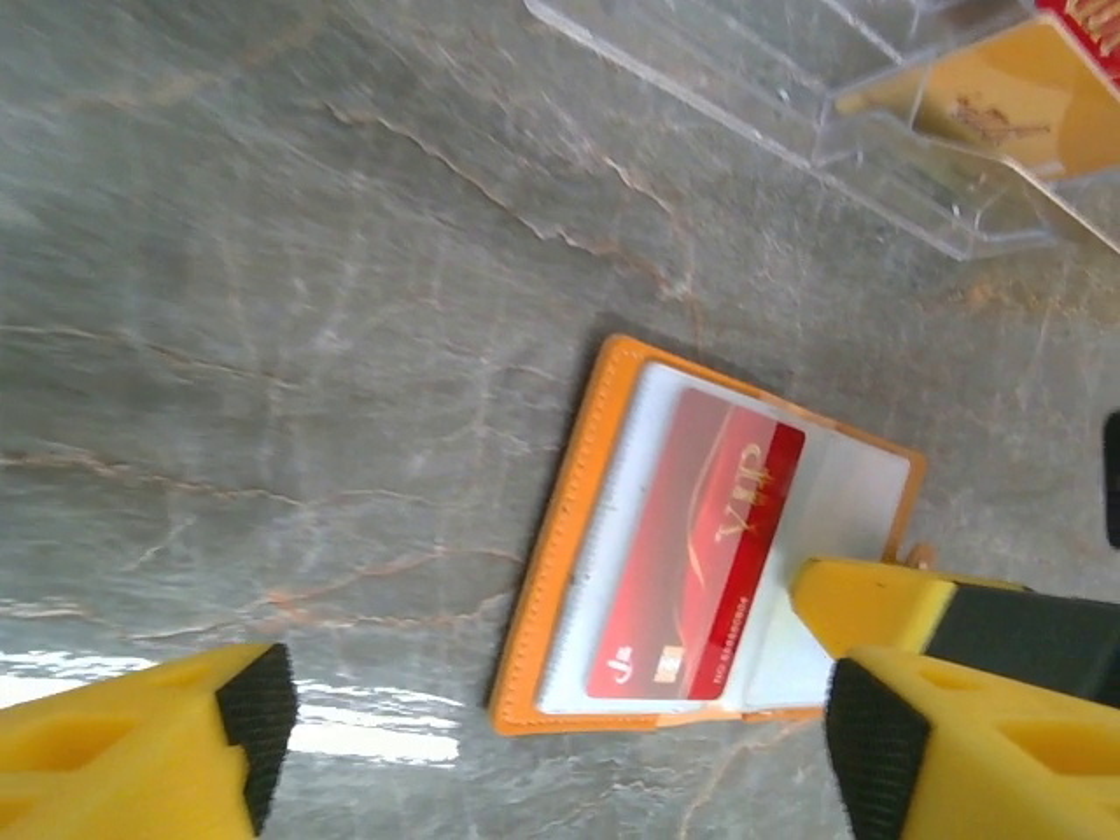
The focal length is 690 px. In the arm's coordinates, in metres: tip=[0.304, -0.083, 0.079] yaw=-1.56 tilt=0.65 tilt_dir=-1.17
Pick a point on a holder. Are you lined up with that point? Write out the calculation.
Holder: at (560, 545)
Going straight down, the gripper lands at: (378, 525)
Gap right in the picture ≈ 0.043 m
Gap up in the picture ≈ -0.013 m
Picture right, in the arm's axes = (cos(yaw), sin(yaw)) = (cos(-1.56), sin(-1.56)) = (0.011, -1.000)
Picture up, in the arm's axes = (-sin(yaw), cos(yaw)) = (1.000, 0.011)
Move = gap right · picture right + gap up · picture up = 0.043 · (0.011, -1.000) + (-0.013) · (1.000, 0.011) = (-0.013, -0.043) m
Goal = tip + move = (0.304, -0.083) + (-0.013, -0.043) = (0.291, -0.126) m
Length of the move = √((-0.013)² + (-0.043)²) = 0.045 m
Lined up (within 0.02 m)? 0.045 ≥ 0.02, so no
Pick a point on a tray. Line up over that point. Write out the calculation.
Tray: at (840, 105)
Going straight down, the gripper lands at: (378, 525)
Gap right in the picture ≈ 0.147 m
Gap up in the picture ≈ 0.099 m
Picture right, in the arm's axes = (cos(yaw), sin(yaw)) = (cos(-1.56), sin(-1.56)) = (0.011, -1.000)
Picture up, in the arm's axes = (-sin(yaw), cos(yaw)) = (1.000, 0.011)
Move = gap right · picture right + gap up · picture up = 0.147 · (0.011, -1.000) + 0.099 · (1.000, 0.011) = (0.101, -0.146) m
Goal = tip + move = (0.304, -0.083) + (0.101, -0.146) = (0.405, -0.229) m
Length of the move = √(0.101² + (-0.146)²) = 0.178 m
Lined up already (within 0.02 m)? 0.178 ≥ 0.02, so no
